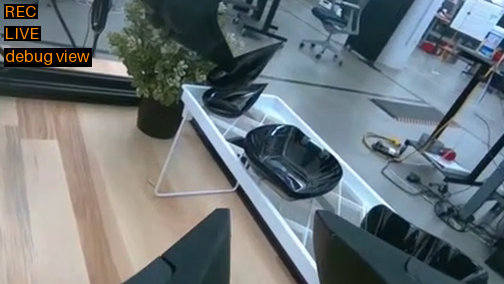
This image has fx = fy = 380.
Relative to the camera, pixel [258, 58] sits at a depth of 0.41 m.
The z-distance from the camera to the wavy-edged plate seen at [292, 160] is 0.35 m.
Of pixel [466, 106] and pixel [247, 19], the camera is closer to pixel [466, 106].
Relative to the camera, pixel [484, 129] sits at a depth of 3.69 m.
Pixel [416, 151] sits 3.46 m from the camera.
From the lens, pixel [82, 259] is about 0.36 m away.
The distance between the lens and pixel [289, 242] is 0.27 m.
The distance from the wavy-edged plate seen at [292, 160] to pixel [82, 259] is 0.23 m.
